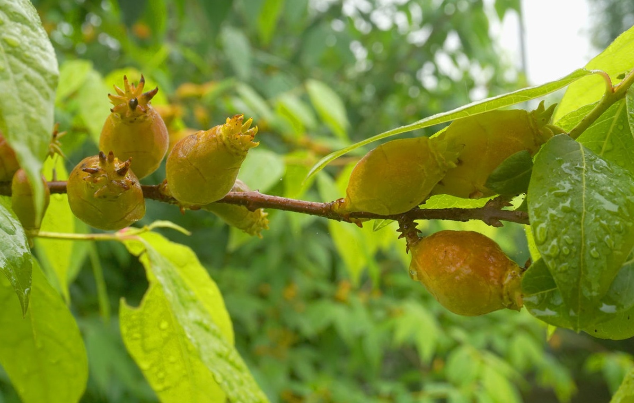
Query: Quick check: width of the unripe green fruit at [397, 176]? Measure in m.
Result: 0.015 meters
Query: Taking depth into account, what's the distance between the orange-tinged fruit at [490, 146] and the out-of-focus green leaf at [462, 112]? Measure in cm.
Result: Somewhere around 1.3 centimeters.
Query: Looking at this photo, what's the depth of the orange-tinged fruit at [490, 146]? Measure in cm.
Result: About 16.0 centimeters from the camera.
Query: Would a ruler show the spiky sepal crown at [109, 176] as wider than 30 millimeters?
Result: nope
